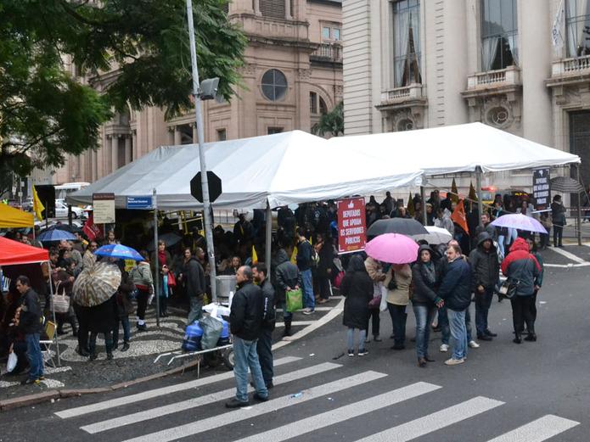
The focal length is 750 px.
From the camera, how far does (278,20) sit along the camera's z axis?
56038 millimetres

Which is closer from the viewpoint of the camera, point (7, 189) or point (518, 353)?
point (518, 353)

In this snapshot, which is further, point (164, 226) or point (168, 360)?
point (164, 226)

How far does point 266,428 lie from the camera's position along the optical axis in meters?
8.60

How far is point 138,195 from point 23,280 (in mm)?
7817

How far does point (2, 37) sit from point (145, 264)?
8.97 m

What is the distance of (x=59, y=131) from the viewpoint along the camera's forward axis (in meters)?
24.9

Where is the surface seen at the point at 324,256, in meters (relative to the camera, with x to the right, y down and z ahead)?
(0.65, 0.79, 16.54)

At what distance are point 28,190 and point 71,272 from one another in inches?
1288

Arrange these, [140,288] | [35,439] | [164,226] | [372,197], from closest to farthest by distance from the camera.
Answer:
[35,439] → [140,288] → [164,226] → [372,197]

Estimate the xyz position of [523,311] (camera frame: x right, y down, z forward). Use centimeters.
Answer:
(358, 143, 1192)

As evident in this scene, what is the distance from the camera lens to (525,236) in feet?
74.9

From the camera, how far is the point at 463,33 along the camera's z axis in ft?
125

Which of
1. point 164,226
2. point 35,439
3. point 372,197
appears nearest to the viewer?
point 35,439

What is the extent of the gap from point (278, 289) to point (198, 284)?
1472 millimetres

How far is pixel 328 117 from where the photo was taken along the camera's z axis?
55.7 metres

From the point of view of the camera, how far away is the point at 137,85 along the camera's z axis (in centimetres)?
2052

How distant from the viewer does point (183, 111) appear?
24827mm

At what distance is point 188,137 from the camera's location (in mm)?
61818

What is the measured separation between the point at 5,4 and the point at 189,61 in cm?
423

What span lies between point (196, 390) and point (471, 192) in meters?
16.0

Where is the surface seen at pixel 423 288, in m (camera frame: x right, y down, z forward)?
(1.86, 0.99, 10.97)

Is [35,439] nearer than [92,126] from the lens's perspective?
Yes
